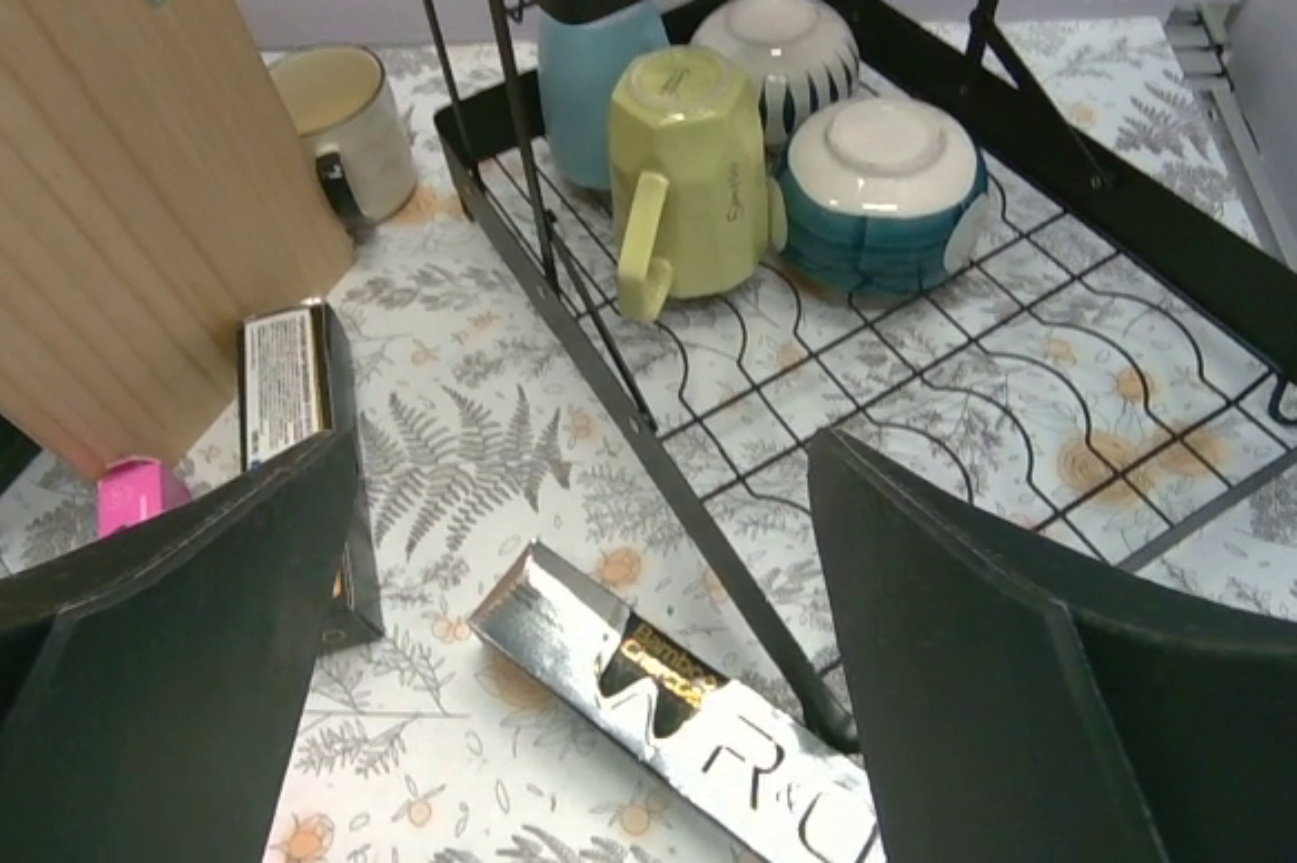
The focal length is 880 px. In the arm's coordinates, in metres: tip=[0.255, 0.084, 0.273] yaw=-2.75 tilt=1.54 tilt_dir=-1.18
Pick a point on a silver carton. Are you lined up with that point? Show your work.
Silver carton: at (677, 712)
Where the gripper would land if it went straight down: (663, 756)
Offset right in the picture ≈ 0.006 m
Offset up in the picture ≈ 0.016 m
Picture right, in the arm's axes = (cos(yaw), sin(yaw)) = (cos(-2.75), sin(-2.75)) = (-0.924, -0.382)
Picture up, in the arm's axes = (-sin(yaw), cos(yaw)) = (0.382, -0.924)
Move = offset right × picture right + offset up × picture up = 0.006 × (-0.924, -0.382) + 0.016 × (0.382, -0.924) = (0.001, -0.017) m
Target = tip + move = (0.255, 0.084) + (0.001, -0.017) = (0.256, 0.067) m
Distance to move = √(0.001² + (-0.017)²) = 0.017 m
Lined up (within 0.02 m)? 0.017 < 0.02, so yes
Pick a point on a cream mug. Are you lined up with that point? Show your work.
Cream mug: at (341, 125)
Where the gripper would land if it went straight down: (663, 756)
Offset right in the picture ≈ -0.164 m
Offset up in the picture ≈ 0.328 m
Picture right, in the arm's axes = (cos(yaw), sin(yaw)) = (cos(-2.75), sin(-2.75)) = (-0.924, -0.382)
Picture up, in the arm's axes = (-sin(yaw), cos(yaw)) = (0.382, -0.924)
Move = offset right × picture right + offset up × picture up = -0.164 × (-0.924, -0.382) + 0.328 × (0.382, -0.924) = (0.277, -0.240) m
Target = tip + move = (0.255, 0.084) + (0.277, -0.240) = (0.532, -0.156) m
Distance to move = √(0.277² + (-0.240)²) = 0.367 m
Lined up (within 0.02 m)? 0.367 ≥ 0.02, so no
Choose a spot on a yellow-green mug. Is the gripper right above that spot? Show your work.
Yellow-green mug: at (688, 176)
Where the gripper would land if it went straight down: (663, 756)
Offset right in the picture ≈ 0.028 m
Offset up in the picture ≈ 0.233 m
Picture right, in the arm's axes = (cos(yaw), sin(yaw)) = (cos(-2.75), sin(-2.75)) = (-0.924, -0.382)
Picture up, in the arm's axes = (-sin(yaw), cos(yaw)) = (0.382, -0.924)
Move = offset right × picture right + offset up × picture up = 0.028 × (-0.924, -0.382) + 0.233 × (0.382, -0.924) = (0.063, -0.226) m
Target = tip + move = (0.255, 0.084) + (0.063, -0.226) = (0.318, -0.142) m
Distance to move = √(0.063² + (-0.226)²) = 0.235 m
Lined up (within 0.02 m)? 0.235 ≥ 0.02, so no
